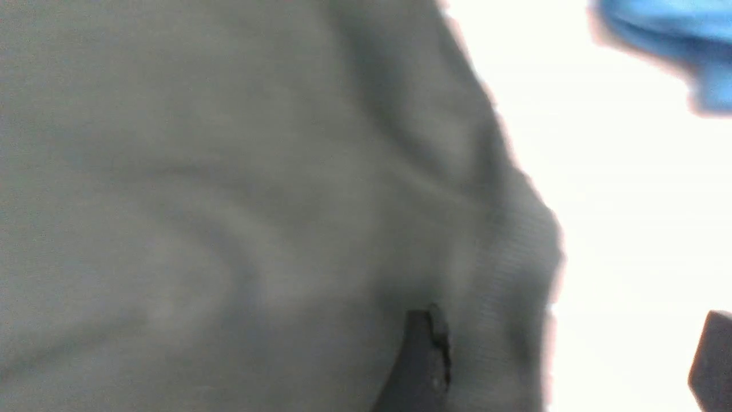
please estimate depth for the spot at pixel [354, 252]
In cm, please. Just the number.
20.2

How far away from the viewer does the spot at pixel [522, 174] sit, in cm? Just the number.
19.5

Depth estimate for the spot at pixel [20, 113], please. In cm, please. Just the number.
20.7

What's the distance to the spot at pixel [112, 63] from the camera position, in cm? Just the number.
20.4

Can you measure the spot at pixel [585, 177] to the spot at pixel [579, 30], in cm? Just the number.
5.4

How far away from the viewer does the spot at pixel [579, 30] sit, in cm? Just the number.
19.3

